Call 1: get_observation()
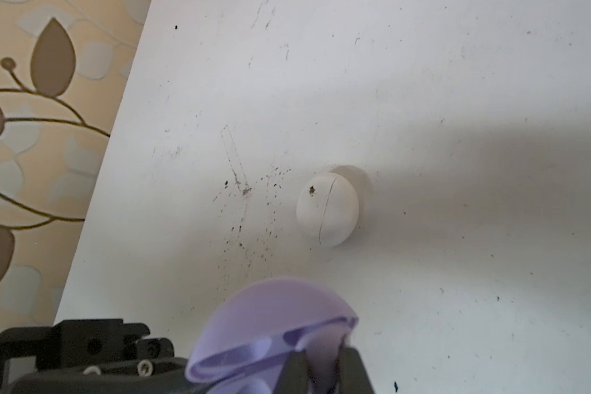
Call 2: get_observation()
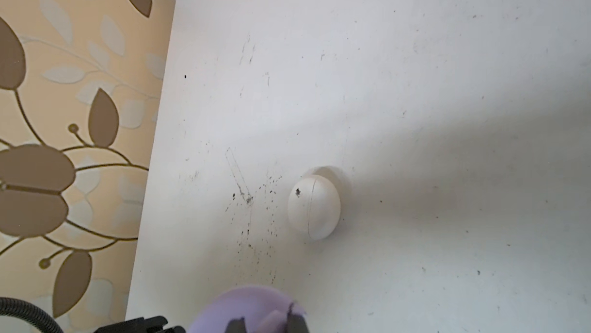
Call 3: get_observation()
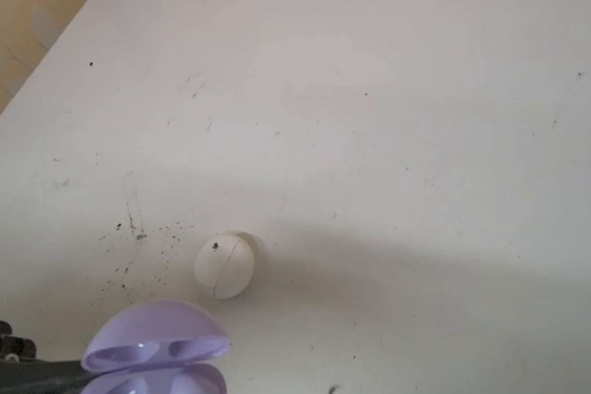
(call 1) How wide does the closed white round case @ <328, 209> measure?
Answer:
4.6 cm
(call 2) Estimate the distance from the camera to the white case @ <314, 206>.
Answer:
25.7 cm
